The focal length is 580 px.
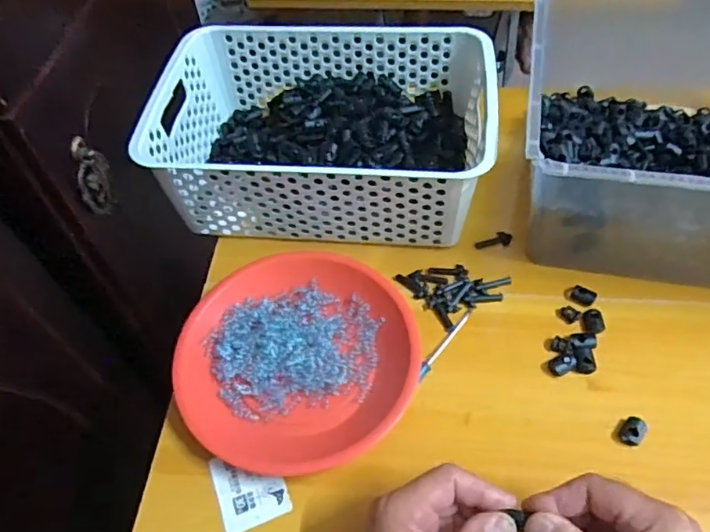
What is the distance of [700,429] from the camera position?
433 millimetres

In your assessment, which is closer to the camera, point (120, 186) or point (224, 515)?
point (224, 515)

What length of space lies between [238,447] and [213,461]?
0.069ft

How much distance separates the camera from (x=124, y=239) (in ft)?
1.980

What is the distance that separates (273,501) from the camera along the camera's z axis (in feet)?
1.391

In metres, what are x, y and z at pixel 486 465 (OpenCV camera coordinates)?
(0.098, 0.149, 0.431)

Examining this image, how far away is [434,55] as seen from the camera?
23.43 inches

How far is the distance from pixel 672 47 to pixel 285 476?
633mm

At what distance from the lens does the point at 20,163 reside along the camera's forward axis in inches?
18.48

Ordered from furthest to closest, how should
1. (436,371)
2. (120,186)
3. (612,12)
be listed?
1. (612,12)
2. (120,186)
3. (436,371)

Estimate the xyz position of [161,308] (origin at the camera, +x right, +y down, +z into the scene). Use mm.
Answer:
(-230, 51, 691)

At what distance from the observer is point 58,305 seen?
56.9 centimetres

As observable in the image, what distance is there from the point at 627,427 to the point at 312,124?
0.398 metres

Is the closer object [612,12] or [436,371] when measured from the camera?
[436,371]

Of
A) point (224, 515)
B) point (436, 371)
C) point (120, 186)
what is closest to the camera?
point (224, 515)

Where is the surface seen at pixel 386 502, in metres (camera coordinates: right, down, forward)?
(0.019, 0.142, 0.349)

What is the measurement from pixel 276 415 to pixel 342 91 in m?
0.335

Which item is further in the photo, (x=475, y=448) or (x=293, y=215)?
(x=293, y=215)

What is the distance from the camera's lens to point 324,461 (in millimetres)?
438

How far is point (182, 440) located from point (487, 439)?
0.236 m

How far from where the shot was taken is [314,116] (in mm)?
597

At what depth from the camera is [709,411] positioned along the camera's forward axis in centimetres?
43.9

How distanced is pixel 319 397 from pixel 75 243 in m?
0.281
